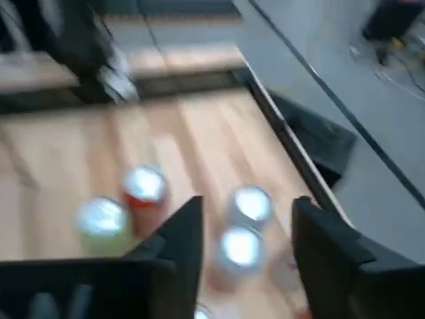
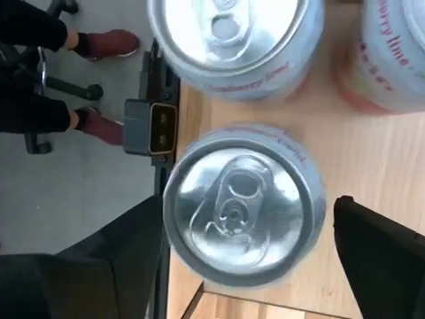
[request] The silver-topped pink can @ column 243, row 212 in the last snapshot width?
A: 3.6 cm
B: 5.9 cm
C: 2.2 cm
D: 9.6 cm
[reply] B
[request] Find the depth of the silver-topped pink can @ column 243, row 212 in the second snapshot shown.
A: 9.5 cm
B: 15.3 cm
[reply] A
